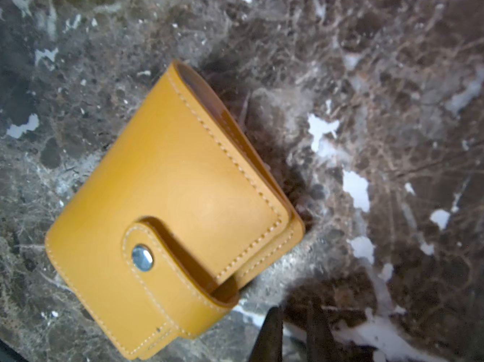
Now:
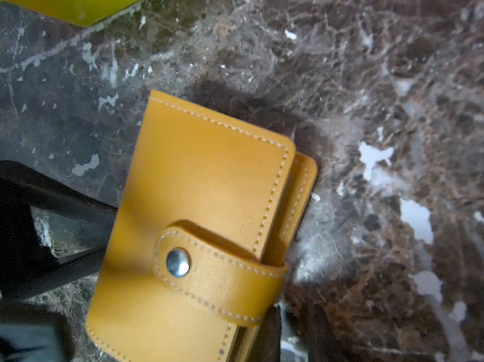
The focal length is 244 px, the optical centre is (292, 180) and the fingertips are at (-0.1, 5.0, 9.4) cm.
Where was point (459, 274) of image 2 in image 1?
[389, 239]
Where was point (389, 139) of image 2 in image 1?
[336, 112]
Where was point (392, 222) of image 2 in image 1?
[335, 191]
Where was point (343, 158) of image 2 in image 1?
[293, 129]
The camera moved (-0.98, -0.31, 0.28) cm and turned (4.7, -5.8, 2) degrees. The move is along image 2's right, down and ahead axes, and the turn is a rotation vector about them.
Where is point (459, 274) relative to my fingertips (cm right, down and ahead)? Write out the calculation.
Match in image 1: (389, 239)
Lens distortion: small
Without the rotation = (389, 239) rotated by (-4.7, 5.8, -2) degrees = (424, 260)
Parallax in x = 424 - 459 = -35 px
Pixels from centre = 424 - 292 = 132 px
Depth = (focal length * move right - pixels from centre * move ahead) / parallax = (244 * (-0.98) - 132 * 0.28) / (-35) = (-239.12 - 36.96) / (-35) = -276.08 / (-35) = 7.9 cm
Right of the camera = (x - centre x) * depth / focal length = (459 - 292) * 7.9 / 244 = 5.4 cm
Down from the camera = (y - centre y) * depth / focal length = (274 - 180) * 7.9 / 244 = 3.0 cm
Offset = (right, down, depth) - fingertips = (5.4, 3.0, 7.9) - (-0.1, 5.0, 9.4) = (5.5, -2.0, -1.5) cm
Between the fingers? no
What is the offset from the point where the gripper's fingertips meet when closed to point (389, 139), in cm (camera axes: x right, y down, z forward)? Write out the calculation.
Match in image 1: (336, 112)
Lens distortion: small
Without the rotation = (336, 112) rotated by (-4.7, 5.8, -2) degrees = (359, 130)
Parallax in x = 359 - 389 = -30 px
Pixels from centre = 359 - 292 = 67 px
Depth = (focal length * move right - pixels from centre * move ahead) / parallax = (244 * (-0.98) - 67 * 0.28) / (-30) = (-239.12 - 18.76) / (-30) = -257.88 / (-30) = 8.6 cm
Right of the camera = (x - centre x) * depth / focal length = (389 - 292) * 8.6 / 244 = 3.4 cm
Down from the camera = (y - centre y) * depth / focal length = (139 - 180) * 8.6 / 244 = -1.4 cm
Offset = (right, down, depth) - fingertips = (3.4, -1.4, 8.6) - (-0.1, 5.0, 9.4) = (3.5, -6.4, -0.8) cm
Between the fingers? no
